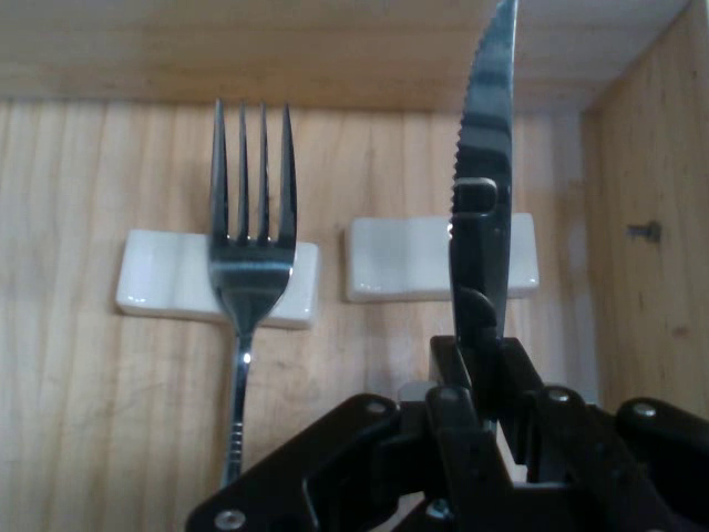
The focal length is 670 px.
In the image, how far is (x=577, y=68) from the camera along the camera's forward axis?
0.256 metres

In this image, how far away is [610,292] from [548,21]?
105mm

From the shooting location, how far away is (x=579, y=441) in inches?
4.56

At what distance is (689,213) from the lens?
0.704ft

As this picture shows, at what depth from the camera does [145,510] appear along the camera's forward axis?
247 mm

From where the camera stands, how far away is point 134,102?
28.5 cm

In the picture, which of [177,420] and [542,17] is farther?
[177,420]

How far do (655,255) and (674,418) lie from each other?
0.114m

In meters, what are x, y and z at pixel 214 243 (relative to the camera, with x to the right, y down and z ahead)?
(-0.053, -0.008, 0.250)

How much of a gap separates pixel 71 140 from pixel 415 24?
15.1 cm

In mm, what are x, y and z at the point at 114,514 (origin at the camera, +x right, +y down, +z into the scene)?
(-87, 91, 246)

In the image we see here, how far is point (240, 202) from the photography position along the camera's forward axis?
0.249 metres

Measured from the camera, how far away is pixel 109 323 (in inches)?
10.34

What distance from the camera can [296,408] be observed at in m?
0.257

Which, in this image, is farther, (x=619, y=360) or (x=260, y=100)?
(x=260, y=100)

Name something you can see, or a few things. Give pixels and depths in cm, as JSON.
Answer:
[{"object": "fork", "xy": [254, 261], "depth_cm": 24.8}, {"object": "knife", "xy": [485, 211], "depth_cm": 16.8}]

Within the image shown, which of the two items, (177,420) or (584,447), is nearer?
(584,447)

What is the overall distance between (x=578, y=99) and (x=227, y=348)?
6.90 inches
